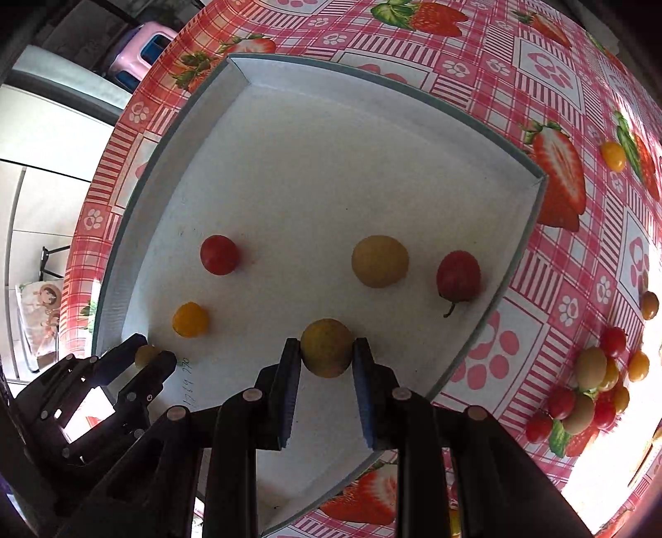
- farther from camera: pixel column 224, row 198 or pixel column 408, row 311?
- Pixel column 224, row 198.
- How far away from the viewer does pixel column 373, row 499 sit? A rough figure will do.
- 13 centimeters.
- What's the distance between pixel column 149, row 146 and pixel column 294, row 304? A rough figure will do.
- 18 centimeters.
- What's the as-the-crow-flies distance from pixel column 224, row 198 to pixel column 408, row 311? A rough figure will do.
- 13 centimeters.
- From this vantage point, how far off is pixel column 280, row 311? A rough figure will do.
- 14 centimeters.
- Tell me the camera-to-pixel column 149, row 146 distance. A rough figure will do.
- 15 centimeters.
